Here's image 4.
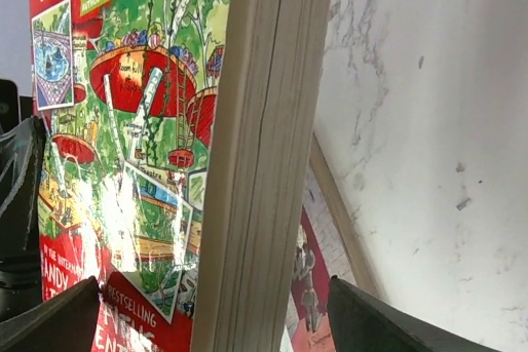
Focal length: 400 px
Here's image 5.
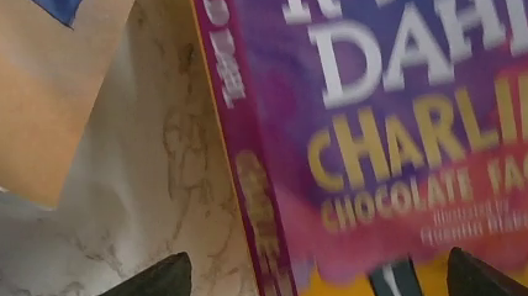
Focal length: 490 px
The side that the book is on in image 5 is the right.
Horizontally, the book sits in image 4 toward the left.
